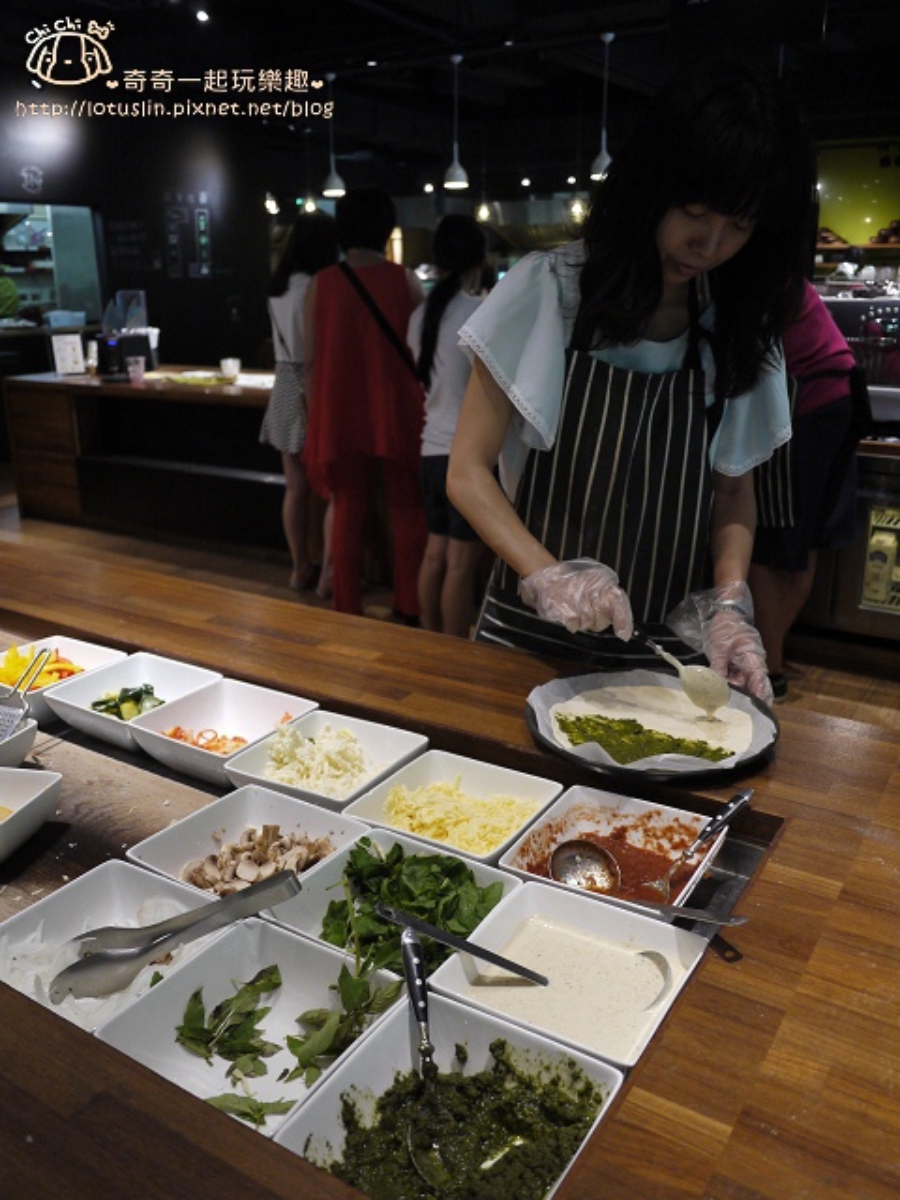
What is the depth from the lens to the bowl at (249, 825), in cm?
95.9
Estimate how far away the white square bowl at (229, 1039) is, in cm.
78.1
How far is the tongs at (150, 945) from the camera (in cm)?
83.2
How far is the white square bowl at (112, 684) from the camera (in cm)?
133.3
